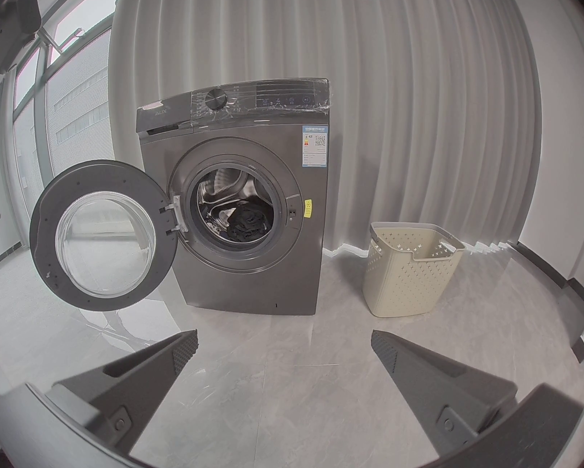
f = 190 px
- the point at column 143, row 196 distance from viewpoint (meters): 0.45
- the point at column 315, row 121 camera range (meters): 0.45
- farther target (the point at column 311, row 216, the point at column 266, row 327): point at column 266, row 327
